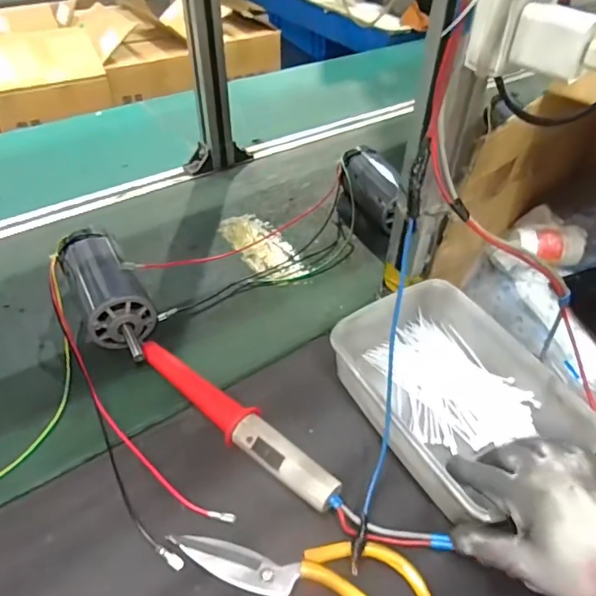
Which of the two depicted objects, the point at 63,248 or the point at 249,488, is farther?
the point at 63,248

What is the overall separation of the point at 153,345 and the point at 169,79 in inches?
37.72

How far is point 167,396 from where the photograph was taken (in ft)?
1.700

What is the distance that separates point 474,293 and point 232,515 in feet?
1.222

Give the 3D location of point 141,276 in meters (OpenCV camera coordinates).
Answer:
(-0.206, -0.027, 0.658)

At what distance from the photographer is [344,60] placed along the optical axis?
112.3cm

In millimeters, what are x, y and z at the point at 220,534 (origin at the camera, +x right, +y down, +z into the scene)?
(-64, 196, 400)

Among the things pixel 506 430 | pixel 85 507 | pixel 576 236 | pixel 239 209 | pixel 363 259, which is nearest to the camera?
pixel 85 507

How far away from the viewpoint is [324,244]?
2.276ft

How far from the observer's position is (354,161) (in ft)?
2.470

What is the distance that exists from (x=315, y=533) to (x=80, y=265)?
393 millimetres

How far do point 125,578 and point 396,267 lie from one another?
37.5cm

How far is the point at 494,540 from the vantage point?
333 mm

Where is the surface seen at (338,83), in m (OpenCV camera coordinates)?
(0.093, -0.481, 1.137)

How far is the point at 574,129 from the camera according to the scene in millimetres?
562

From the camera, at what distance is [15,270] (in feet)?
2.114

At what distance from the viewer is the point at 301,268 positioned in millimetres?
657

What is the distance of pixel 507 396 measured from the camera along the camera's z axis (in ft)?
1.542

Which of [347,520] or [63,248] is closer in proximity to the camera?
[347,520]

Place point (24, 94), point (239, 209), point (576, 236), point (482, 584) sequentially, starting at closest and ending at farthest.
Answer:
point (482, 584) → point (576, 236) → point (239, 209) → point (24, 94)

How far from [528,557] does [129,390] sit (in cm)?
39.1

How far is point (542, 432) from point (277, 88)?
1.019 metres

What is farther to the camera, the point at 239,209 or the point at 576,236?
the point at 239,209
